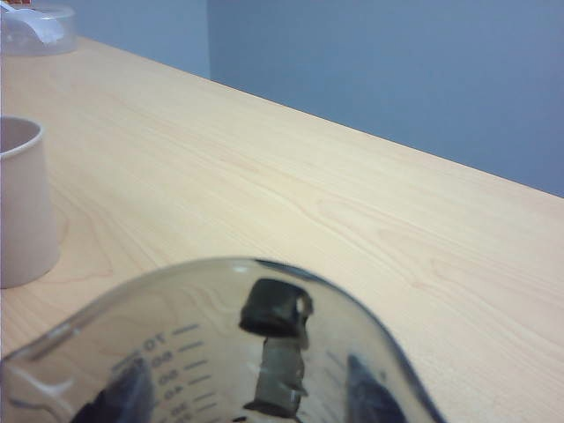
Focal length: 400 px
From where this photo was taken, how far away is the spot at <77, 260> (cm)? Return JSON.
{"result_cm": 29.0}

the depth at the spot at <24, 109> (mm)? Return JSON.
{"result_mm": 535}

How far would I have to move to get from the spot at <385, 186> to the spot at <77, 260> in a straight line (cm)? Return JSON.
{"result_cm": 28.7}

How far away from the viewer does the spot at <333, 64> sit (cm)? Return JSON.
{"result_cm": 163.7}

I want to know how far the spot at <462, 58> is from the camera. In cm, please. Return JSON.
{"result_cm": 132.7}

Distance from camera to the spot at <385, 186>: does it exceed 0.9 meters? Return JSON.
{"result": false}

